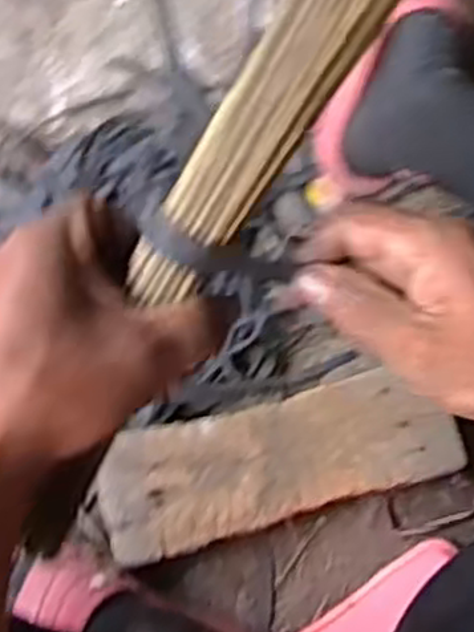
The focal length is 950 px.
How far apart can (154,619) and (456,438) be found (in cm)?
28.8

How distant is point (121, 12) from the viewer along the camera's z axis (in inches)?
34.65

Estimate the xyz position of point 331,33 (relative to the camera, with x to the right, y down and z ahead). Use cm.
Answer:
(3.7, -11.0, 38.1)

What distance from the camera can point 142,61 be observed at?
2.879ft

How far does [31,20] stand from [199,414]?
0.381 metres

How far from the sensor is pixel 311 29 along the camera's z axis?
0.381 metres

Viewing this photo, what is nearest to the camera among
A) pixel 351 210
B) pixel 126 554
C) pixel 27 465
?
pixel 27 465

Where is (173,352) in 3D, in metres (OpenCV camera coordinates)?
(-0.026, 0.015, 0.388)

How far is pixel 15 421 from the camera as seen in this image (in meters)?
0.355

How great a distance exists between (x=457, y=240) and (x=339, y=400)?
436 mm

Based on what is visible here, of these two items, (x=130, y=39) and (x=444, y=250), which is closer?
(x=444, y=250)

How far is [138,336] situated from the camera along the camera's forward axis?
380mm

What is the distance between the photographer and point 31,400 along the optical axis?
35.8cm

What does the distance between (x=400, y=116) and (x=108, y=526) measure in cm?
42.1

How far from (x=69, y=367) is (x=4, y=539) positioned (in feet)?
0.241

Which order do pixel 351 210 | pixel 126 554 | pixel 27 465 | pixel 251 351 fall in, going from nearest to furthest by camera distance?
pixel 27 465
pixel 351 210
pixel 126 554
pixel 251 351

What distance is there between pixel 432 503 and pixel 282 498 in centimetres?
14.3

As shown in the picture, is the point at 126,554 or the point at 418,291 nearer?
the point at 418,291

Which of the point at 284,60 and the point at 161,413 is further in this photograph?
the point at 161,413

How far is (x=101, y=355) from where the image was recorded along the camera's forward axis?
0.372 m

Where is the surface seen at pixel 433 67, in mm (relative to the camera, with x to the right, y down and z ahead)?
(163, -205, 798)

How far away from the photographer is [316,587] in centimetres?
80.5

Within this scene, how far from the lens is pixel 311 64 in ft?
1.262
